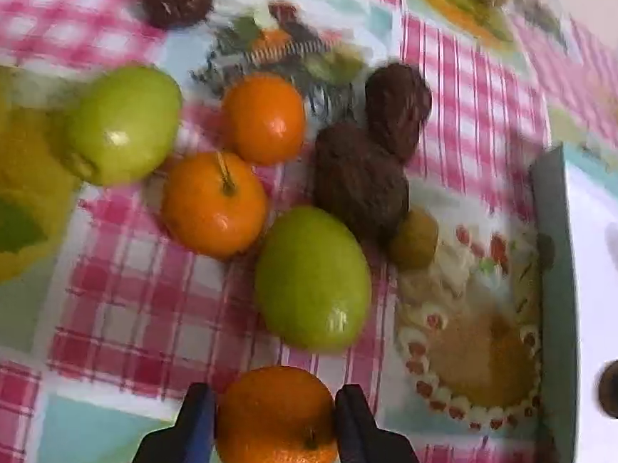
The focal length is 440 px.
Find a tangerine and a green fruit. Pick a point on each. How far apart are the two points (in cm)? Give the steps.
Tangerine: at (212, 211), depth: about 13.4 cm
Green fruit: at (311, 275), depth: about 13.0 cm
Gap in the image plane: about 3.6 cm
Depth gap = 13.4 - 13.0 = 0.4 cm
Straight-line distance = sqrt(gap in the image plane^2 + depth gap^2) = sqrt(3.6^2 + 0.4^2) = 3.6 cm
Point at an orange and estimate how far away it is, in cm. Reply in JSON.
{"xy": [276, 442], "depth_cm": 11.2}
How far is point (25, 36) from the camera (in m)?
0.158
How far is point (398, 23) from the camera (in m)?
0.225
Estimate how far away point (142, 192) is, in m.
0.155
